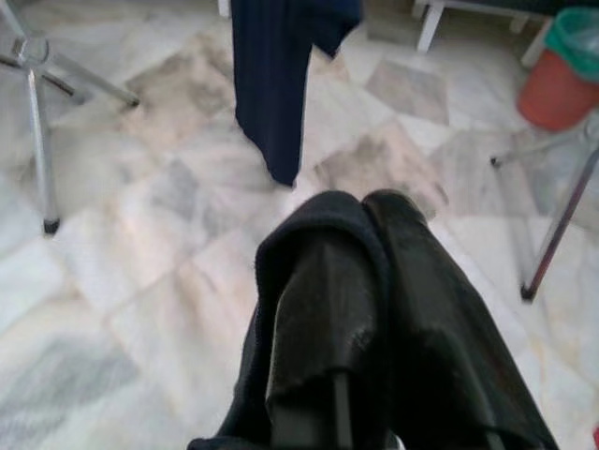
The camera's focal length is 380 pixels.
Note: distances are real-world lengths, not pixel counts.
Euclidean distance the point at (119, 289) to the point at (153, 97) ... 597 mm
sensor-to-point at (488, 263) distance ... 894 mm
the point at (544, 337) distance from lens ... 813 mm
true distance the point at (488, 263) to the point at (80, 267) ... 914 mm
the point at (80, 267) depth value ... 803 mm
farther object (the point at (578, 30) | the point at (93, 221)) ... The point at (578, 30)
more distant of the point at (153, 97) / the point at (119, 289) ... The point at (153, 97)
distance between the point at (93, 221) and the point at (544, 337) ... 1026 mm
